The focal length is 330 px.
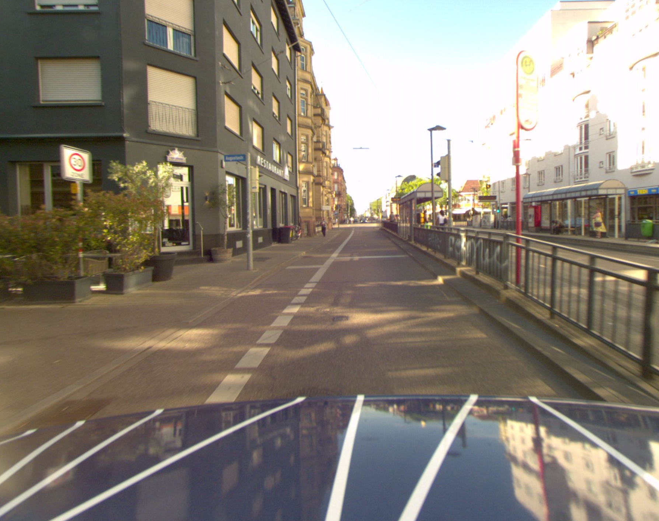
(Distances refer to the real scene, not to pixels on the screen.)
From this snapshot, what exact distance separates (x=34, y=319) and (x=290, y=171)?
1946cm

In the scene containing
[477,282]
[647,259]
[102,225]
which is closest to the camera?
[477,282]

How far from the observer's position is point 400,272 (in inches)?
388

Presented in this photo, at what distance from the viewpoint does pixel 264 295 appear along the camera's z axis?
322 inches

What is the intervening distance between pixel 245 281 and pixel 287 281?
1.13 m

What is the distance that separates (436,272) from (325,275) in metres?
3.32

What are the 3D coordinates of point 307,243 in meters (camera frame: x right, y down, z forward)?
(-1.32, -1.13, 22.08)

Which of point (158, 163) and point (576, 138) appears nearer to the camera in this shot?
point (158, 163)

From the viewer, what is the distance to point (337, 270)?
11181 millimetres

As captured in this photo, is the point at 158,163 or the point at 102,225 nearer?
the point at 102,225

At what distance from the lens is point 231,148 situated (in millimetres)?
13440

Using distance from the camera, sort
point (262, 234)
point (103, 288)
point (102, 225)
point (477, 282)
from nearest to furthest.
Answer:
point (477, 282), point (102, 225), point (103, 288), point (262, 234)

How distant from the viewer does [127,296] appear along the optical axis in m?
7.73

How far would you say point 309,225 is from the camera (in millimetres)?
29107

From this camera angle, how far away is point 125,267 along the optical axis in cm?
856

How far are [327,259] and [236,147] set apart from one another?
5.98 meters

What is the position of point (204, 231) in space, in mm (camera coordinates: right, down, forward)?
(-4279, -1050, 12135)

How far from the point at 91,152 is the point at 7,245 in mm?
5222

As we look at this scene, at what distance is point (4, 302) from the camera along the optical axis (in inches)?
285

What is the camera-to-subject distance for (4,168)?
422 inches

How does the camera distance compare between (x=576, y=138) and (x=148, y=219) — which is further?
(x=576, y=138)

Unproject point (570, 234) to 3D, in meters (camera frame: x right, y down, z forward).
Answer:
(14.80, -1.56, 19.16)

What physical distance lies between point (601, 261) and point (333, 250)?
455 inches
